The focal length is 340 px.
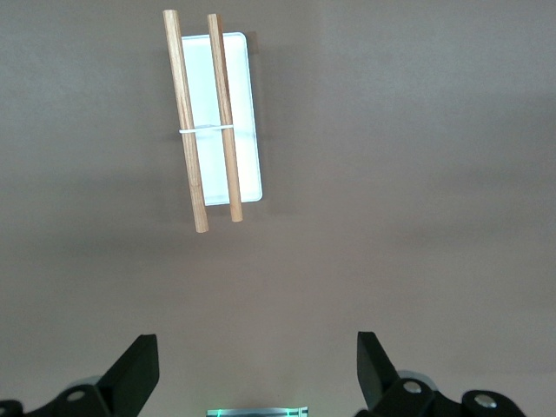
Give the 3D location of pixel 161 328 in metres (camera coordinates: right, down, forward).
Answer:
(-0.209, 0.204, 0.587)

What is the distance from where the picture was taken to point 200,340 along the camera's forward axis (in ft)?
1.961

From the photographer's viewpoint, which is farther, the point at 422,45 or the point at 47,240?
the point at 47,240

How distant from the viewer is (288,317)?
0.594 meters

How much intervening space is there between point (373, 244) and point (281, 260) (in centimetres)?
15.8

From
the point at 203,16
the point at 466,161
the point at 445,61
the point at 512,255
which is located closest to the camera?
the point at 203,16

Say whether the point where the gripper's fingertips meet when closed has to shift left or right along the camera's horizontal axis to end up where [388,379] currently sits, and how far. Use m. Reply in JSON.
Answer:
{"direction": "right", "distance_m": 0.047}

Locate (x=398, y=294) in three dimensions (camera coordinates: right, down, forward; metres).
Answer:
(0.207, 0.146, 0.592)

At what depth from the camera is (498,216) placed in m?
0.560

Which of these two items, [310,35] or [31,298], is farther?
[31,298]

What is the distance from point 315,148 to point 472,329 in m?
0.449

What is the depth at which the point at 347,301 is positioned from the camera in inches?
23.23

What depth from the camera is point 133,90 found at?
0.480 m

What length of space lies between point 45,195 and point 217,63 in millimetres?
351

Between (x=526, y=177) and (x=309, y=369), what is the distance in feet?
1.641

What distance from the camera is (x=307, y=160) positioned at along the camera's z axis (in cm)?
51.9

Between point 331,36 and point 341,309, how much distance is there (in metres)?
0.440

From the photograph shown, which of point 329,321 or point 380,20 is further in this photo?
point 329,321

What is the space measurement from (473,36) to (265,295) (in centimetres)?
51.0

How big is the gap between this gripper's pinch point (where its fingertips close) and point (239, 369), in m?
0.513

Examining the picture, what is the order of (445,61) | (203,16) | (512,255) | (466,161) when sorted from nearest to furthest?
(203,16), (445,61), (466,161), (512,255)

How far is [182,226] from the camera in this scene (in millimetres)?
538

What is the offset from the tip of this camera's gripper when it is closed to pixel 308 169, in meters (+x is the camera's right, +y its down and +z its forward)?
(0.054, -0.128, 0.359)

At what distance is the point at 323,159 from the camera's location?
0.520 m

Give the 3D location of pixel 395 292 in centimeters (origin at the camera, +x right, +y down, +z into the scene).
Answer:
(20.2, 14.1, 59.0)

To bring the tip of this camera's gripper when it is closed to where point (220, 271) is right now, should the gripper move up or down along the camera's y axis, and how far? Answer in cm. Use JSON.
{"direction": "down", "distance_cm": 3.7}

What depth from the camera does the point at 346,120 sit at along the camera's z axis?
0.505 metres
